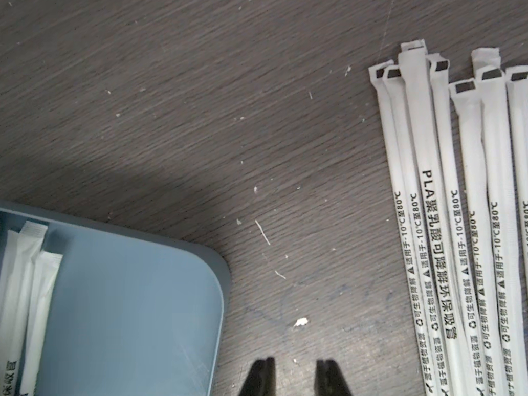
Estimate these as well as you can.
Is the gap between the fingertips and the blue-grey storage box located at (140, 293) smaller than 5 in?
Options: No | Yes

No

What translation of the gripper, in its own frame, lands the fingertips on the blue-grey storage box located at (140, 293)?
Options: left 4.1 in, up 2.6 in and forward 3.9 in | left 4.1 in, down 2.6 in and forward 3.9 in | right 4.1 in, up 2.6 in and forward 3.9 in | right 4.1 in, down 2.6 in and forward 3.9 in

left 4.1 in, down 2.6 in and forward 3.9 in

